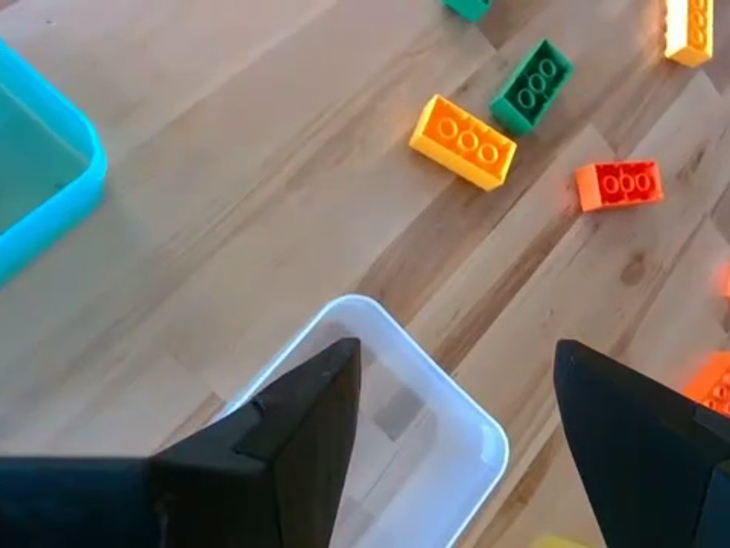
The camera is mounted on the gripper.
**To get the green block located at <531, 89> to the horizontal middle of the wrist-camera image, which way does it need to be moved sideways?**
Left.

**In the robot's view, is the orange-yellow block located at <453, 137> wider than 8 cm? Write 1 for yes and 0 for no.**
0

